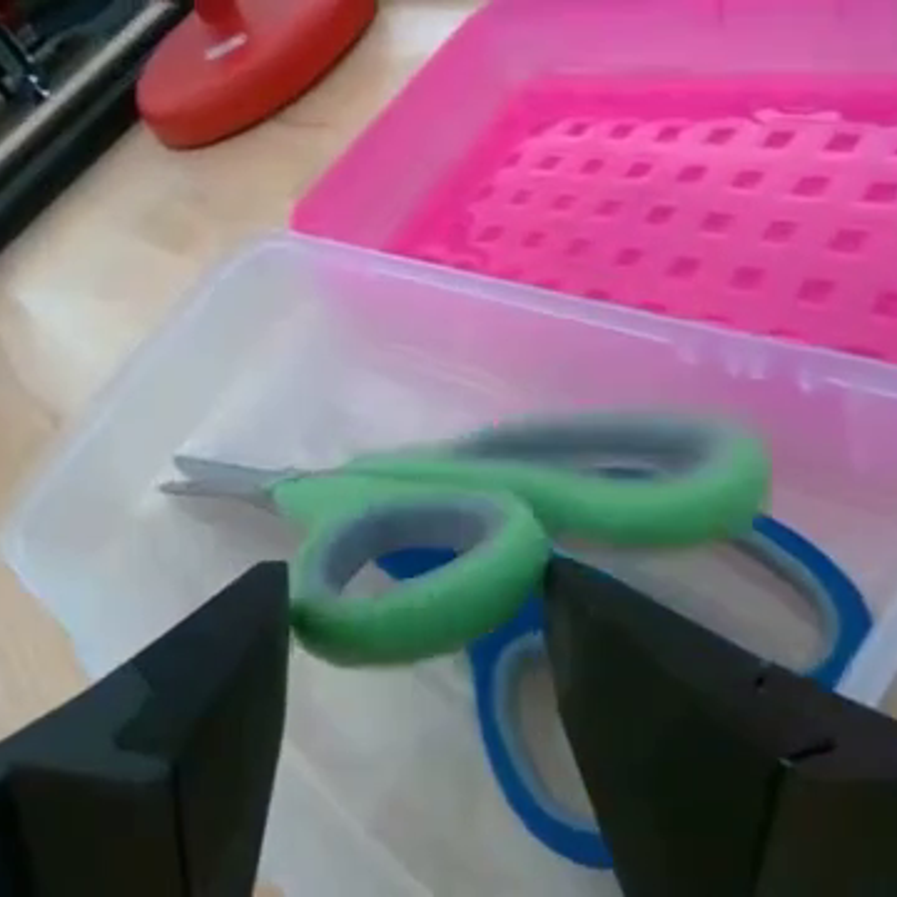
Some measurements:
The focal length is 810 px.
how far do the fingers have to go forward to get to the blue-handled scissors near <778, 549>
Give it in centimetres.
~4.2 centimetres
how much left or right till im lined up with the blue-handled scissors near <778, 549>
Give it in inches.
right: 2.9 inches
